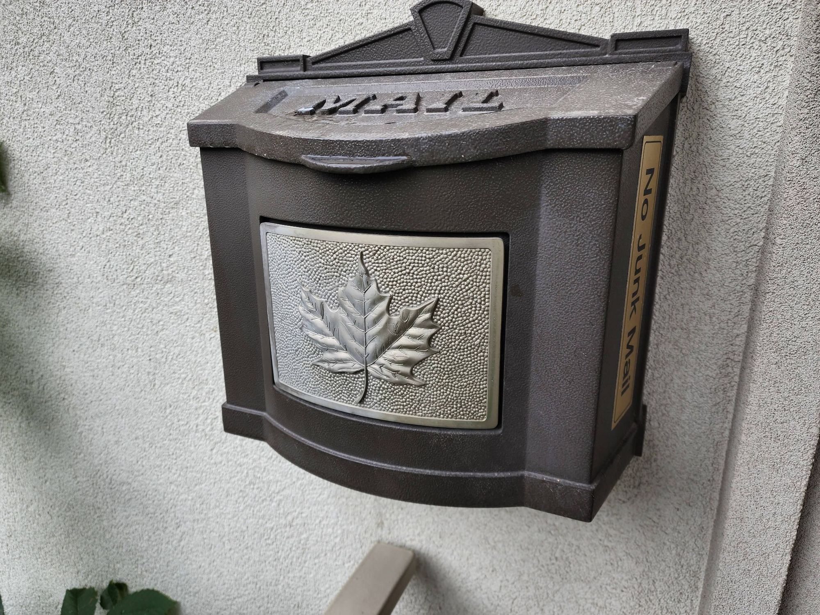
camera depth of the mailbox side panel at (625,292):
59.5 centimeters
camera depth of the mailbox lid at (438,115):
58.1 centimeters
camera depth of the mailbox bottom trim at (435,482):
62.1 centimeters
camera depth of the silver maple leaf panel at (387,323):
59.4 centimeters
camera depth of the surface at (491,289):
56.9 centimeters
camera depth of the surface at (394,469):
62.8 centimeters
